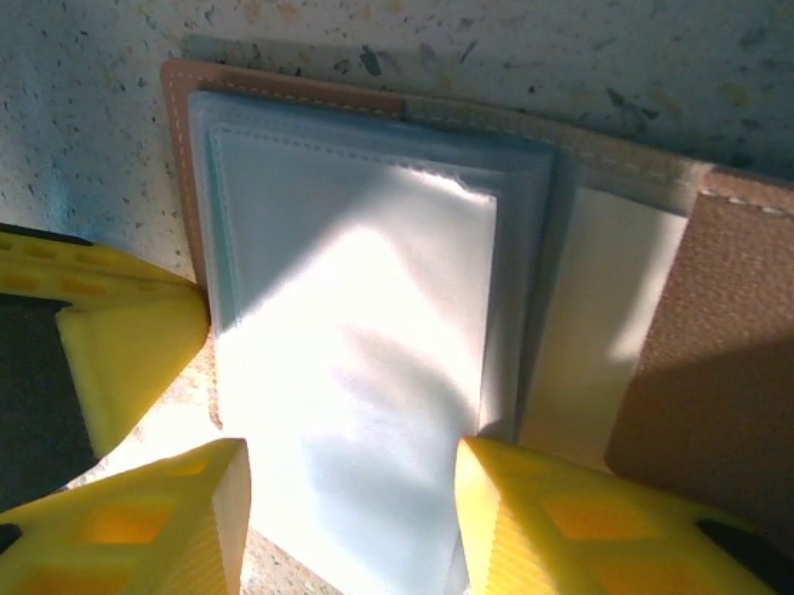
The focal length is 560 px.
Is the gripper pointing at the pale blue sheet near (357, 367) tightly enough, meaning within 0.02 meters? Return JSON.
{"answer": true}
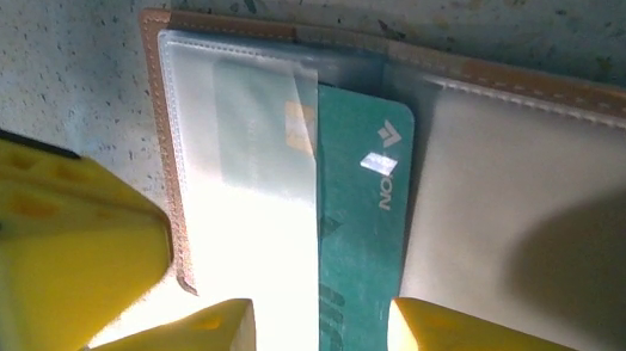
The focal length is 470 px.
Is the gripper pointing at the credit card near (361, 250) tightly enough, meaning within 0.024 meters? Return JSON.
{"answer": true}
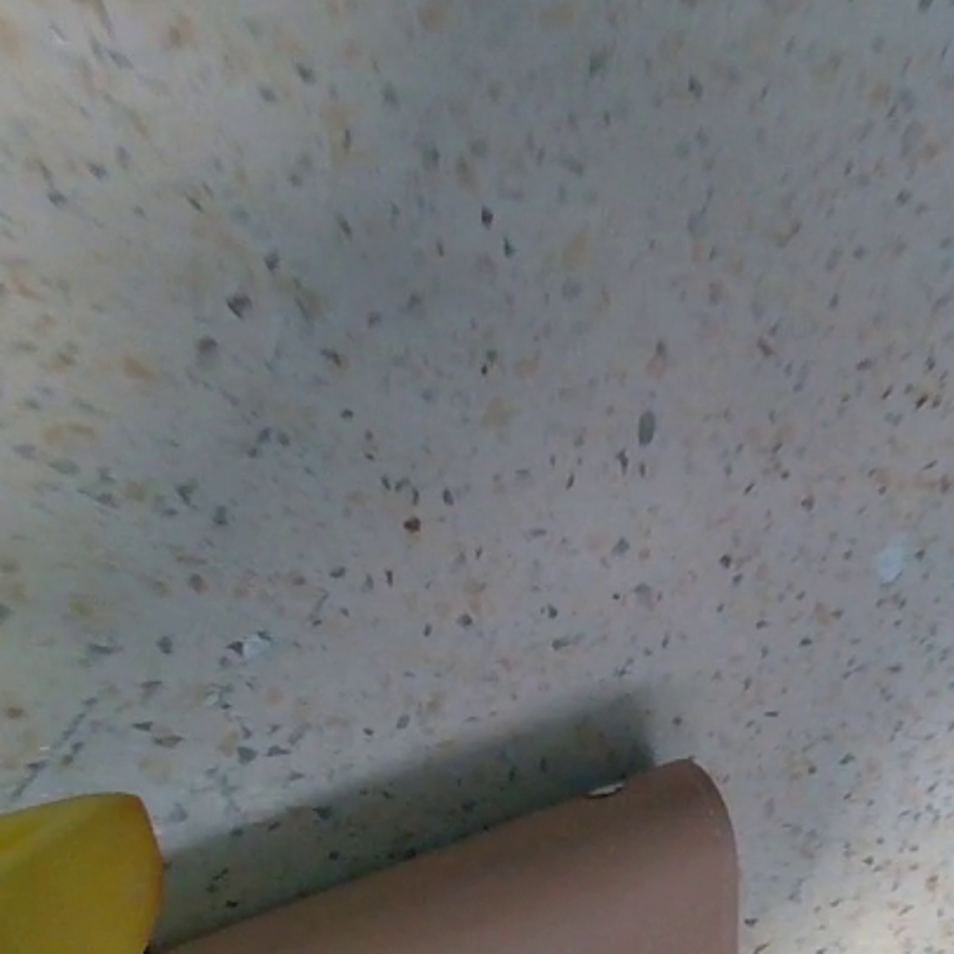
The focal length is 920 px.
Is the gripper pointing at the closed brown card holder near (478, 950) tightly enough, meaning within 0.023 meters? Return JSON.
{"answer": false}
